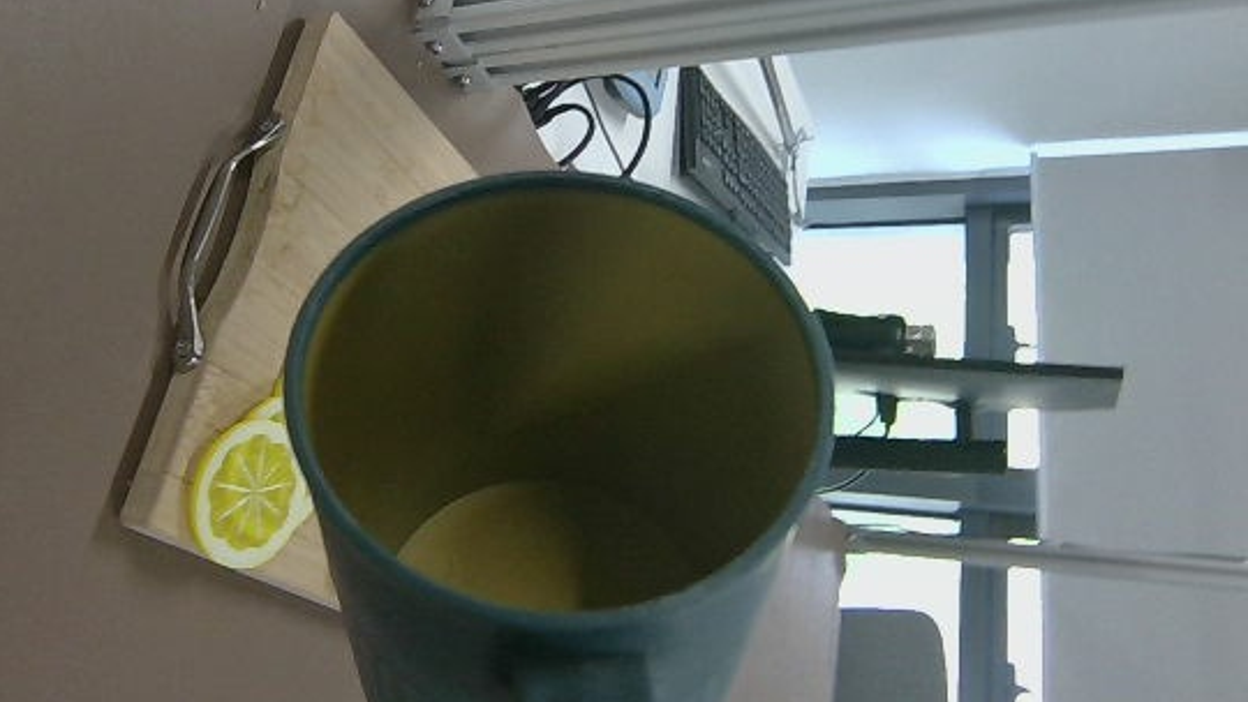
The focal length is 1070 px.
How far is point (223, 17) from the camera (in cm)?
45.5
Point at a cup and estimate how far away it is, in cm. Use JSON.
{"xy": [558, 400], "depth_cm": 20.4}
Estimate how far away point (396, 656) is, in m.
0.147
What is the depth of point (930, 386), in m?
1.142
